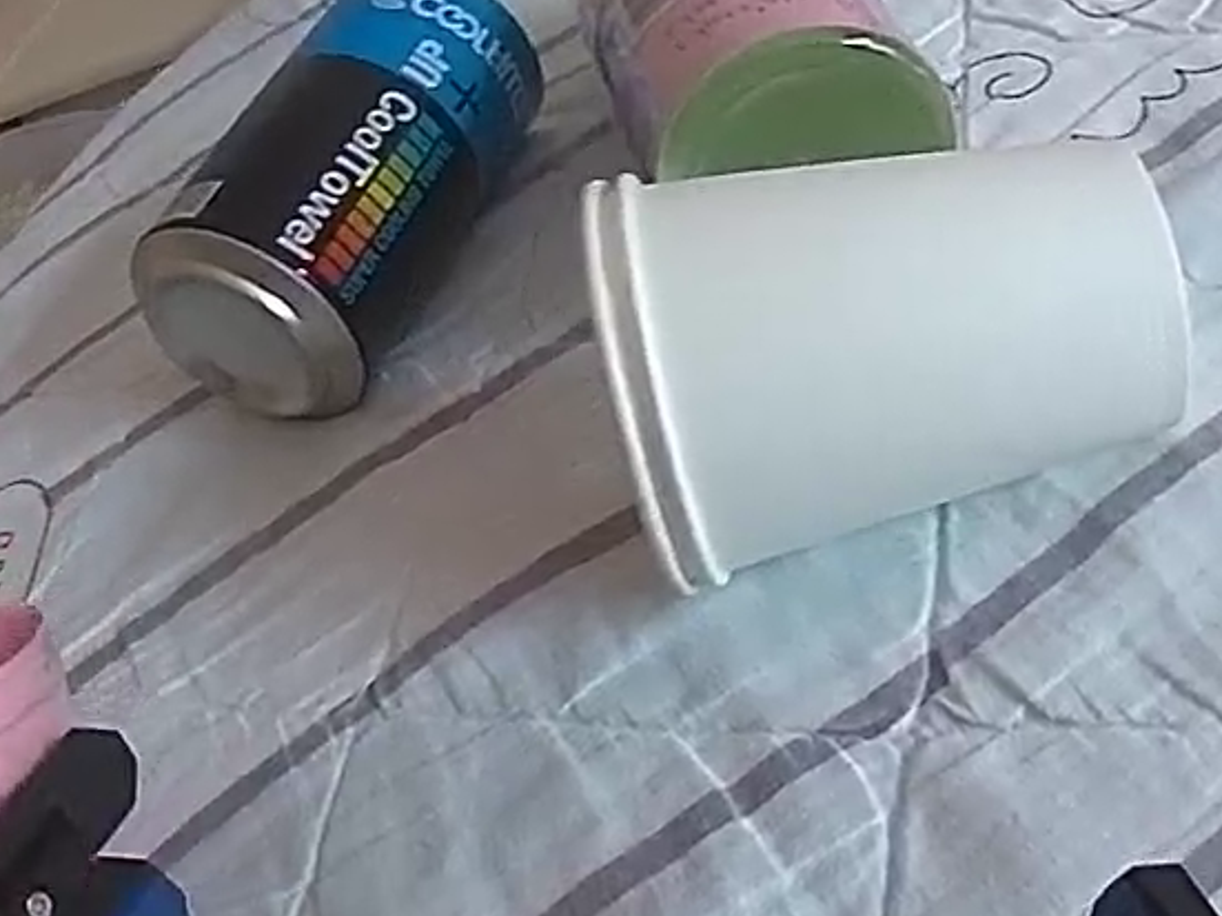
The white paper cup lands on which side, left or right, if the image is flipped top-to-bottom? right
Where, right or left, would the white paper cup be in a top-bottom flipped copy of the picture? right
